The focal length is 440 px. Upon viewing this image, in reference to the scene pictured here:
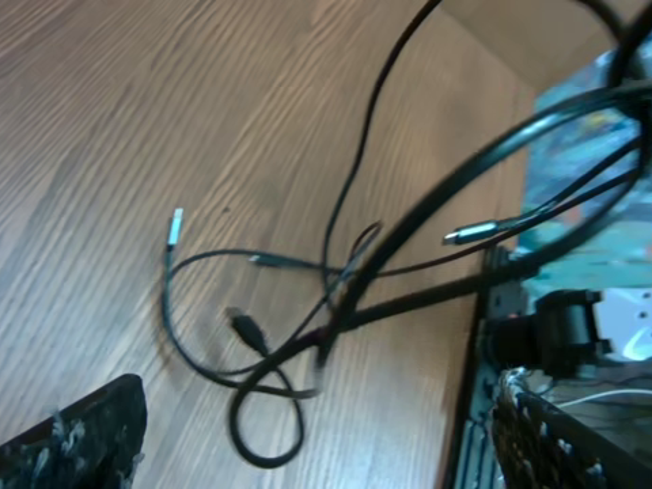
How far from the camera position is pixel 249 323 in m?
0.429

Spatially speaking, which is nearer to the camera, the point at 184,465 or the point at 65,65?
the point at 184,465

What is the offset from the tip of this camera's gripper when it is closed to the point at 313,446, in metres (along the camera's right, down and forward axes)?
(-0.011, 0.160, 0.327)

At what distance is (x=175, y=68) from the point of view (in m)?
0.481

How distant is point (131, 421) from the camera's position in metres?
0.088

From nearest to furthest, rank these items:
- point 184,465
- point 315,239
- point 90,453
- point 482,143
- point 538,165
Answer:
1. point 90,453
2. point 184,465
3. point 315,239
4. point 482,143
5. point 538,165

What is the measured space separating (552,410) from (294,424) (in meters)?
0.380

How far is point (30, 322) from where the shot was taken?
34.5 cm

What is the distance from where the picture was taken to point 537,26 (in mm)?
755

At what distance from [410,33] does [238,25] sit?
0.290 meters

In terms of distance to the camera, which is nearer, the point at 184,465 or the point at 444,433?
the point at 184,465

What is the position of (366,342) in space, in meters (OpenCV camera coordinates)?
(0.044, 0.109, 0.488)

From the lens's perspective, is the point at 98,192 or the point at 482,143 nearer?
the point at 98,192

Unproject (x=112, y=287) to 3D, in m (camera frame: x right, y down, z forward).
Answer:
(-0.186, 0.037, 0.382)

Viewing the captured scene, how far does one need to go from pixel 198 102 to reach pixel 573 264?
118.0cm

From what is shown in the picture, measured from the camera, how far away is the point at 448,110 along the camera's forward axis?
696 millimetres

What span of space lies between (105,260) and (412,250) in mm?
352

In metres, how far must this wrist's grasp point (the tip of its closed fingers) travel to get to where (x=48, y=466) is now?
0.051

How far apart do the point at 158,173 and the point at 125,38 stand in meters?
0.157

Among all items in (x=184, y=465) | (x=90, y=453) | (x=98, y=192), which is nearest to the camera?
(x=90, y=453)

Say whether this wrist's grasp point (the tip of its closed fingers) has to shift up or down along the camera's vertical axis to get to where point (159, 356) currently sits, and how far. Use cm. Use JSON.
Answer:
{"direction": "down", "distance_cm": 6.4}

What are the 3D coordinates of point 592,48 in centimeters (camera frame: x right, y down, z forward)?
(46.1, -33.9, 75.5)

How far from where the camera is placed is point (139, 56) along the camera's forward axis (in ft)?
1.523

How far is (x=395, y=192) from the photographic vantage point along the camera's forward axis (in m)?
0.582

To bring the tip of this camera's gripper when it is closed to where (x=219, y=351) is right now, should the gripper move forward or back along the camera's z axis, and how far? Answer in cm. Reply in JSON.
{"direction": "forward", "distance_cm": 31.4}

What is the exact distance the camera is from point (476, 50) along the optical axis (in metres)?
0.792

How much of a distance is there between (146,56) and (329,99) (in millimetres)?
225
